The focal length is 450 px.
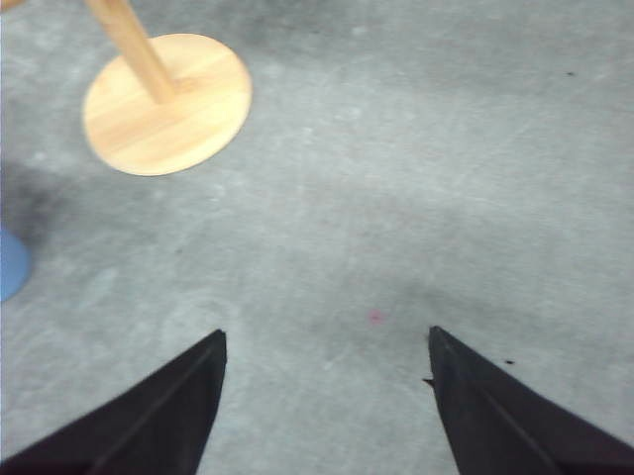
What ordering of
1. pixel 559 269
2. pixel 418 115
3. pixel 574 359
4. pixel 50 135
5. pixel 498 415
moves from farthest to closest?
1. pixel 50 135
2. pixel 418 115
3. pixel 559 269
4. pixel 574 359
5. pixel 498 415

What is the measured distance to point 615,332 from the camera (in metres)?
0.29

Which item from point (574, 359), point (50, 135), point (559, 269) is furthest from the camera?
point (50, 135)

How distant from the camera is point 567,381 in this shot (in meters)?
0.28

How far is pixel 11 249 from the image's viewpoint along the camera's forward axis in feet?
1.11

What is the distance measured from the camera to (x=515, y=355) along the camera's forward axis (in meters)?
0.29

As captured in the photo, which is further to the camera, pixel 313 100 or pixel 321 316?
pixel 313 100

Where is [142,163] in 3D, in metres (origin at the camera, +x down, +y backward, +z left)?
(-0.060, -0.371, 0.151)

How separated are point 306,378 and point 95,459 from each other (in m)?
0.24

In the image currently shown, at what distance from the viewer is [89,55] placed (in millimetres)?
443

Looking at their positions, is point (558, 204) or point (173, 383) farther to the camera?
point (558, 204)

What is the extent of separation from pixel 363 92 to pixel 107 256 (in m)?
0.25

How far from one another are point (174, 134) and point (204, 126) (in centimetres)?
2.6

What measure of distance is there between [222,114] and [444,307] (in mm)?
239

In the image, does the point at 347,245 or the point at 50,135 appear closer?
the point at 347,245

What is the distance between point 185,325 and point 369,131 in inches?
8.21

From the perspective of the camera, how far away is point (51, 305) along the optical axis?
0.34m

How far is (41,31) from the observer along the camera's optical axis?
0.47 meters

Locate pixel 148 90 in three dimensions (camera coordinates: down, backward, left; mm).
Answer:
(-122, -376, 148)

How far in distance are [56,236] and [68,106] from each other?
5.30 inches

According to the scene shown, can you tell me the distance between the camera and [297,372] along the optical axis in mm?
299

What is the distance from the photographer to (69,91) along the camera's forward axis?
1.396 ft

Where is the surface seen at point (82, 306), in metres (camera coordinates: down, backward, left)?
(0.052, -0.334, 0.180)
